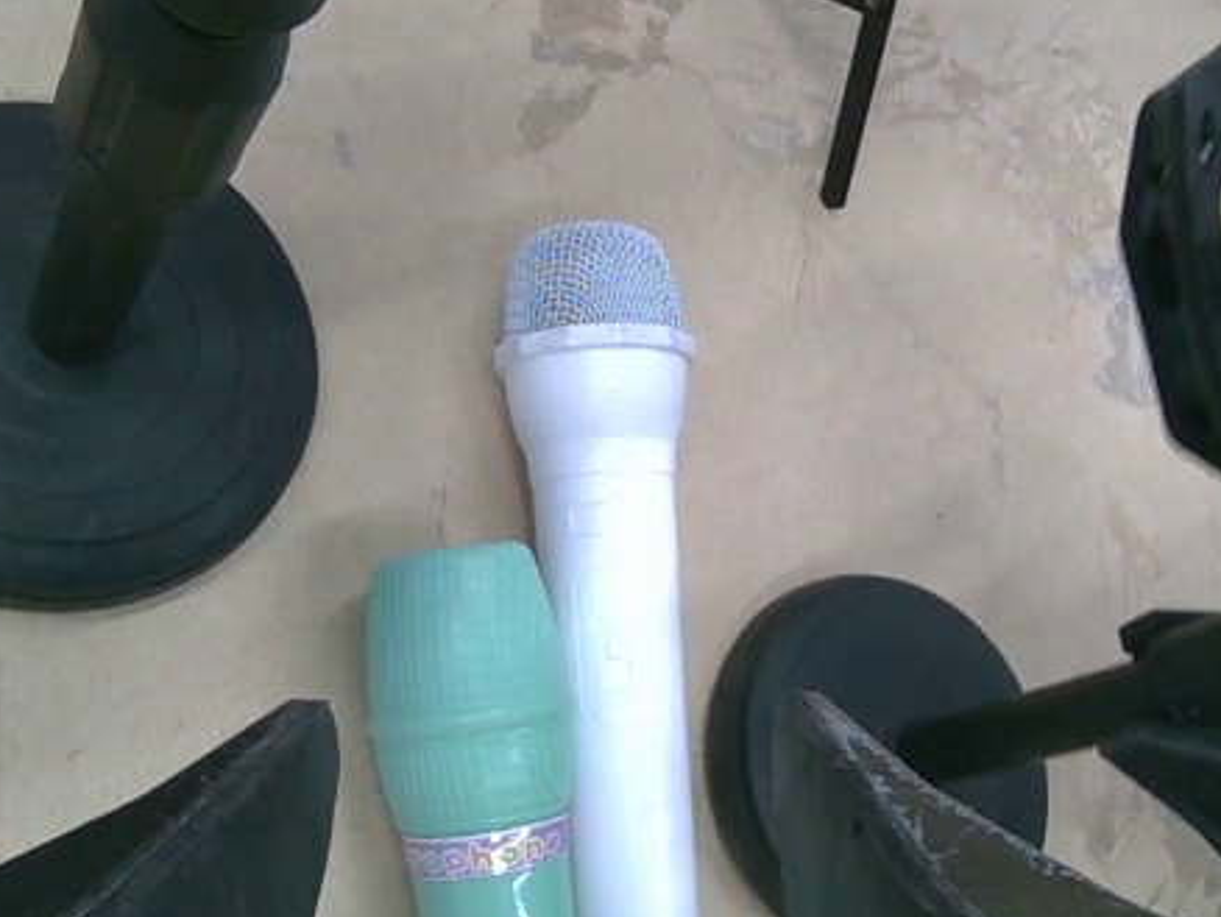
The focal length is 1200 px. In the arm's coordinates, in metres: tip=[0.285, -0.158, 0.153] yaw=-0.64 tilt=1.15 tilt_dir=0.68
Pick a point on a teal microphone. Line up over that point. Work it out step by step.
Teal microphone: at (466, 670)
Going straight down, the gripper lands at: (270, 766)
Gap right in the image ≈ 0.030 m
Gap up in the image ≈ 0.018 m
Image right, in the arm's axes = (cos(yaw), sin(yaw)) = (cos(-0.64), sin(-0.64)) = (0.802, -0.597)
Image up, in the arm's axes = (-sin(yaw), cos(yaw)) = (0.597, 0.802)
Move = gap right * image right + gap up * image up = 0.030 * (0.802, -0.597) + 0.018 * (0.597, 0.802) = (0.035, -0.003) m
Goal = tip + move = (0.285, -0.158) + (0.035, -0.003) = (0.320, -0.161) m
Distance to move = sqrt(0.035^2 + (-0.003)^2) = 0.035 m
Already lined up (within 0.02 m)? 0.035 >= 0.02, so no
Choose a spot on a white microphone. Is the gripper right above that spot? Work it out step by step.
White microphone: at (597, 344)
Going straight down, the gripper lands at: (270, 766)
Gap right in the image ≈ 0.058 m
Gap up in the image ≈ 0.095 m
Image right, in the arm's axes = (cos(yaw), sin(yaw)) = (cos(-0.64), sin(-0.64)) = (0.802, -0.597)
Image up, in the arm's axes = (-sin(yaw), cos(yaw)) = (0.597, 0.802)
Move = gap right * image right + gap up * image up = 0.058 * (0.802, -0.597) + 0.095 * (0.597, 0.802) = (0.103, 0.042) m
Goal = tip + move = (0.285, -0.158) + (0.103, 0.042) = (0.388, -0.116) m
Distance to move = sqrt(0.103^2 + 0.042^2) = 0.111 m
Lined up (within 0.02 m)? 0.111 >= 0.02, so no
